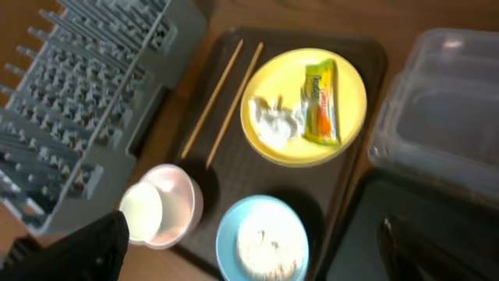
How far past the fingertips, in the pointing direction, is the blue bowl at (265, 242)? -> 18.3 centimetres.
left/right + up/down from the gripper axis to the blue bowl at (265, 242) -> 2.4 centimetres to the right and 19.9 centimetres down.
